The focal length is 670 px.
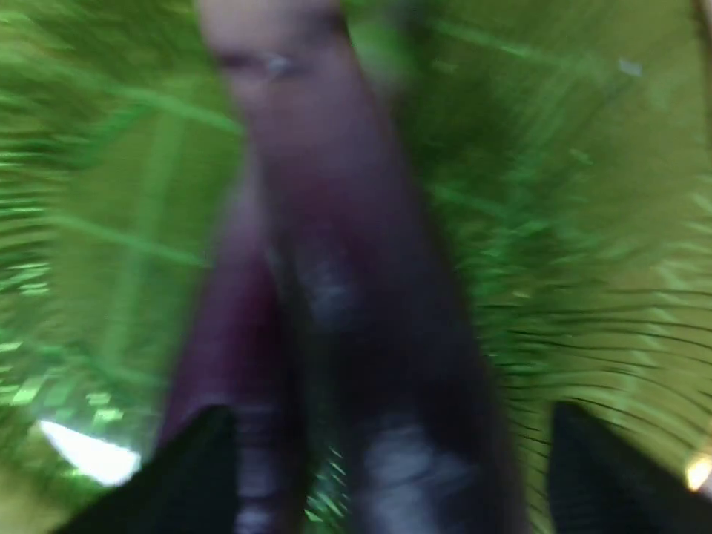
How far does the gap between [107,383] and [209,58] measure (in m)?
0.098

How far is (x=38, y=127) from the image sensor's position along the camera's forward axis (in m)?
0.183

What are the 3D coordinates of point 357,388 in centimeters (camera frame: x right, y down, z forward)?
(0.0, 2.3, 12.7)

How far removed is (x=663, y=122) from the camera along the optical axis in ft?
0.529

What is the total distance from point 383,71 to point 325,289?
0.218 ft

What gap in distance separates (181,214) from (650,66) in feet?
0.410

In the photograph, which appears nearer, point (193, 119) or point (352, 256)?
point (352, 256)

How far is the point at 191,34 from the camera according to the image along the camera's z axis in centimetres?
17.3

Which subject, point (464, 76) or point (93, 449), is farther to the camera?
point (93, 449)

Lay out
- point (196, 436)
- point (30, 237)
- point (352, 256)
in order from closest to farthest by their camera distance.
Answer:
point (196, 436), point (352, 256), point (30, 237)

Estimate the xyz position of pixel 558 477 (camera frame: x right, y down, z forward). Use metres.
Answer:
(0.033, 0.034, 0.107)

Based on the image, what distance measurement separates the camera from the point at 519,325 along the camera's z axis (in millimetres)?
179

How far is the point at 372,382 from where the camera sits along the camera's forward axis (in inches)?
4.92

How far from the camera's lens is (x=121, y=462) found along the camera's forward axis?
0.669 feet

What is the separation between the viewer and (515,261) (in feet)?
0.578

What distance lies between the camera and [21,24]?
171mm

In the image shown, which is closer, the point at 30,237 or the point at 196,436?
the point at 196,436

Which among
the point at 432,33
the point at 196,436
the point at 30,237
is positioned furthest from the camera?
the point at 30,237

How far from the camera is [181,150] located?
18.3 centimetres

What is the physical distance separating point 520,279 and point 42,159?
133mm

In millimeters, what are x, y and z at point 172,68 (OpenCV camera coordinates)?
(-48, -52, 178)

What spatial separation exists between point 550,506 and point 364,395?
37 millimetres

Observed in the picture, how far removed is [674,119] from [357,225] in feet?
0.283
